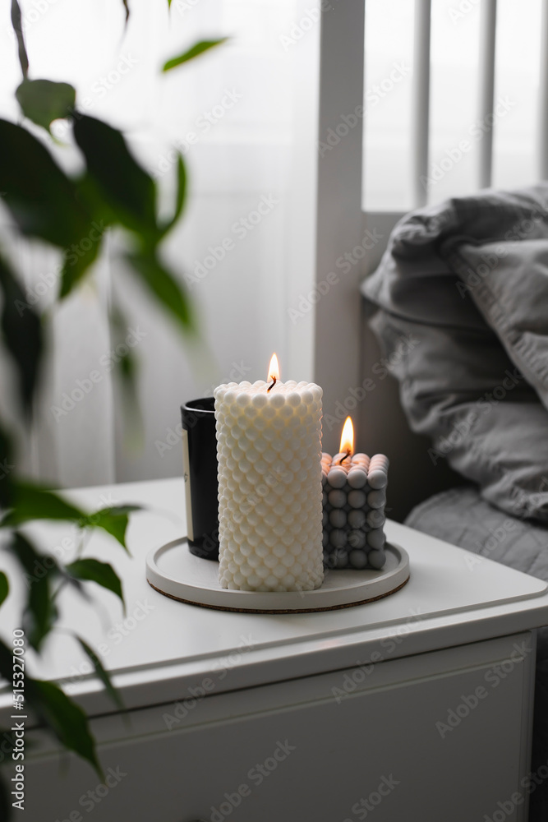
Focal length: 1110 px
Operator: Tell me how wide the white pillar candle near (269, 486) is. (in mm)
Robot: Best guess: 76 mm.
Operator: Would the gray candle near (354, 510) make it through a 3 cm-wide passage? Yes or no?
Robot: No
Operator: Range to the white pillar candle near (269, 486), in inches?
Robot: Its depth is about 32.3 in.
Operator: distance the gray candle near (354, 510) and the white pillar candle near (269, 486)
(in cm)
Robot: Roughly 10.4 cm in a straight line.
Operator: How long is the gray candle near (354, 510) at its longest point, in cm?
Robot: That's around 9.5 cm.
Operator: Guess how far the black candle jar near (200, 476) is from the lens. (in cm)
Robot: Somewhere near 91.3 cm.
